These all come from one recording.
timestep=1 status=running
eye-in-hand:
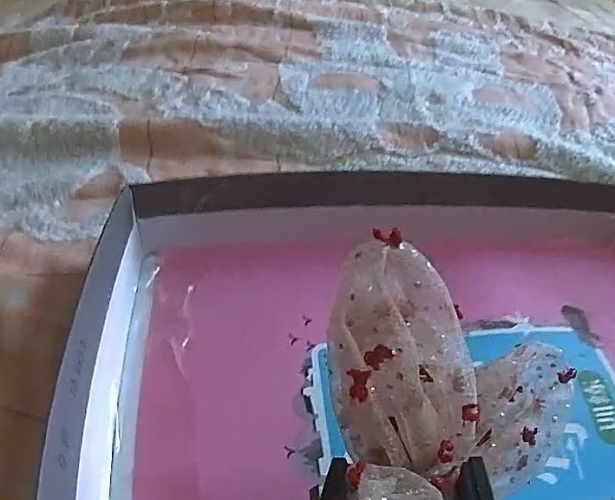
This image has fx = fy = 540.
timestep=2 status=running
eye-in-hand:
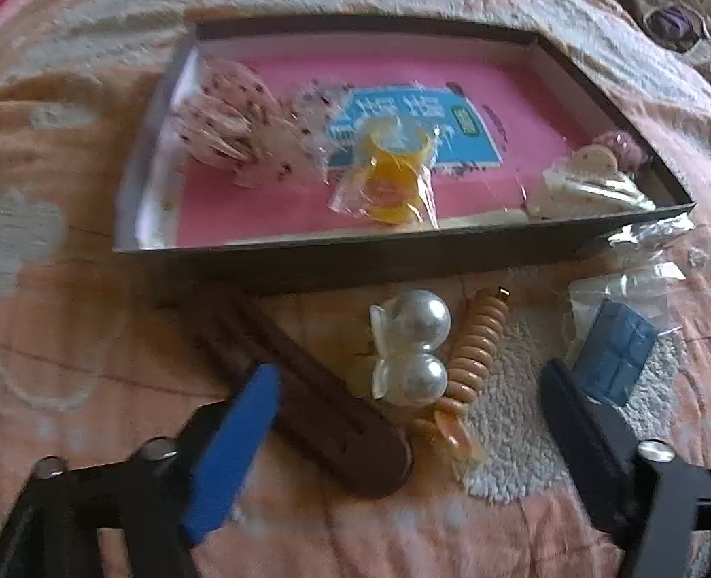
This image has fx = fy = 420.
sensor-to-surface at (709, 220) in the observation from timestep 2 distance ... 9.1 inches
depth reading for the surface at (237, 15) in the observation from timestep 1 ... 19.3 inches
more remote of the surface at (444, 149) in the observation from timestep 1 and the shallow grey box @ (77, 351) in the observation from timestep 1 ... the surface at (444, 149) in the observation from timestep 1
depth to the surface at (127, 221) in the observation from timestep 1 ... 8.8 inches
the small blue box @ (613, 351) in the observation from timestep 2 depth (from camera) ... 6.1 inches
